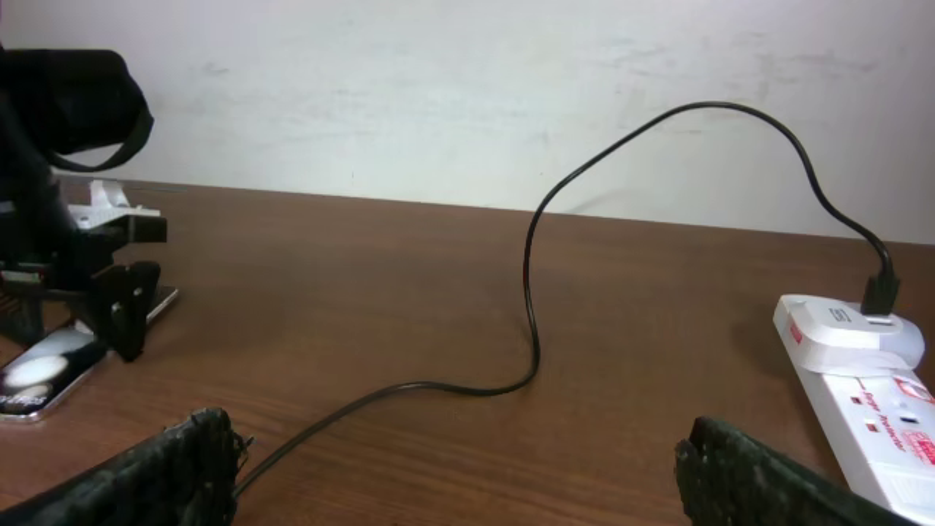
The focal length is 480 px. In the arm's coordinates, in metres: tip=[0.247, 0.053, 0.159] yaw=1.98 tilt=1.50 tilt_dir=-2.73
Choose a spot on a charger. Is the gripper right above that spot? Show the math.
Charger: at (529, 292)
Going straight down, the gripper lands: below the picture
Gap right in the picture ≈ 0.056 m
Gap up in the picture ≈ 0.313 m
Picture right, in the arm's axes = (cos(yaw), sin(yaw)) = (cos(1.98), sin(1.98)) = (-0.398, 0.917)
Picture up, in the arm's axes = (-sin(yaw), cos(yaw)) = (-0.917, -0.398)
Move = gap right × picture right + gap up × picture up = 0.056 × (-0.398, 0.917) + 0.313 × (-0.917, -0.398) = (-0.309, -0.073) m
Target = tip + move = (0.247, 0.053) + (-0.309, -0.073) = (-0.062, -0.020) m
Distance to move = √((-0.309)² + (-0.073)²) = 0.318 m
Lined up (within 0.02 m)? 0.318 ≥ 0.02, so no
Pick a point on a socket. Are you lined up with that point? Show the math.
Socket: at (853, 366)
Going straight down, the gripper lands: below the picture
Gap right in the picture ≈ 0.246 m
Gap up in the picture ≈ 0.167 m
Picture right, in the arm's axes = (cos(yaw), sin(yaw)) = (cos(1.98), sin(1.98)) = (-0.398, 0.917)
Picture up, in the arm's axes = (-sin(yaw), cos(yaw)) = (-0.917, -0.398)
Move = gap right × picture right + gap up × picture up = 0.246 × (-0.398, 0.917) + 0.167 × (-0.917, -0.398) = (-0.251, 0.159) m
Target = tip + move = (0.247, 0.053) + (-0.251, 0.159) = (-0.004, 0.212) m
Distance to move = √((-0.251)² + 0.159²) = 0.297 m
Lined up (within 0.02 m)? 0.297 ≥ 0.02, so no
